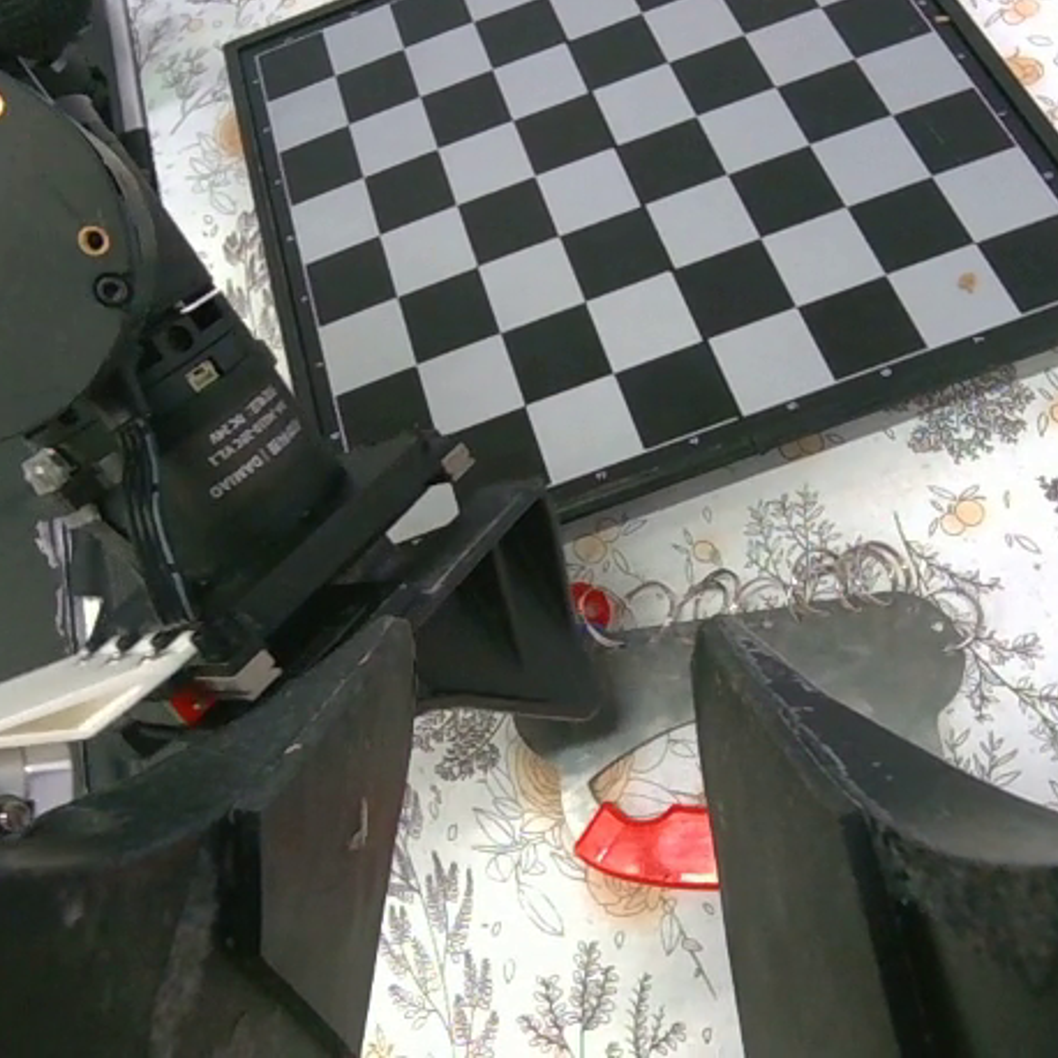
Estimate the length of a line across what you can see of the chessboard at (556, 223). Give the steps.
Physical span: about 31.4 cm
Edge pixels: (283, 321), (1003, 63)
Apparent span = sqrt((1003 - 283)^2 + (321 - 63)^2) = 765 px
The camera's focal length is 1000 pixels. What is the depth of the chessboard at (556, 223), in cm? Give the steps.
Depth = focal length * physical span / apparent span = 1000 * 31.4 / 765 = 41.0 cm
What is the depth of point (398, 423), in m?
0.386
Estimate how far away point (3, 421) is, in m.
0.195
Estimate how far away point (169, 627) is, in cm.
22.5
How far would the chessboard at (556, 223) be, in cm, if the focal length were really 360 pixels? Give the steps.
Depth = focal length * physical span / apparent span = 360 * 31.4 / 765 = 14.8 cm
